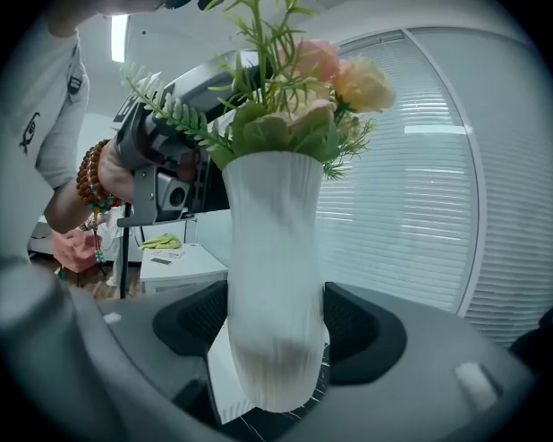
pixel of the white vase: (272, 287)
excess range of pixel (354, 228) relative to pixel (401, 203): 132 millimeters.
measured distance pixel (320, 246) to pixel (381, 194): 351 millimeters.
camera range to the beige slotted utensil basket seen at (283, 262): Not visible.
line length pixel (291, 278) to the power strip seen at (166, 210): Can't see any power strip.
